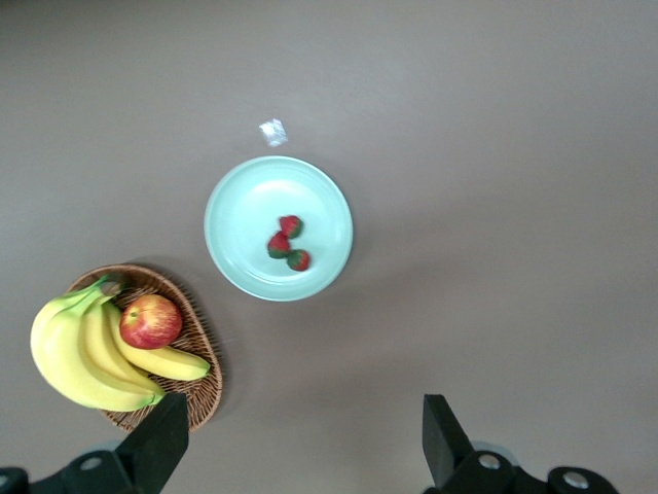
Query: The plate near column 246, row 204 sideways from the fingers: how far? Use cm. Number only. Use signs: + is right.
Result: -10.9
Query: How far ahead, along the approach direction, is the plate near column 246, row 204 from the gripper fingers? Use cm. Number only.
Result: 39.6
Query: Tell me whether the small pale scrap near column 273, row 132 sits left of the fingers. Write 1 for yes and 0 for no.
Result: 1
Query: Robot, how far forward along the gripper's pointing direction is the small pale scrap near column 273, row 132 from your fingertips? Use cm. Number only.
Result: 38.9
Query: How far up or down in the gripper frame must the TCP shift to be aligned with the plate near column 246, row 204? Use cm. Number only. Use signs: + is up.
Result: 9.3
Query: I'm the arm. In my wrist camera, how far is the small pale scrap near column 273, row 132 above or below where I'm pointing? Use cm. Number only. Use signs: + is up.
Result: 18.9
